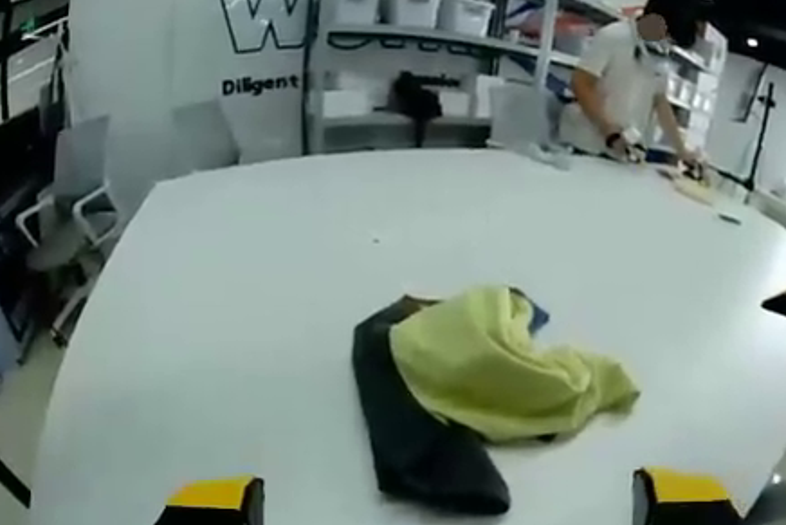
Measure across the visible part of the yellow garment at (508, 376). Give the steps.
Real span ≈ 18.5 cm
Endpoints: (417, 312), (579, 426)
Apparent span = √((579 - 417)² + (426 - 312)²) = 198 px
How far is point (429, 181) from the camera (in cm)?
87.2
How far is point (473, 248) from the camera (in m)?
0.601
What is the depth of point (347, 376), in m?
0.354
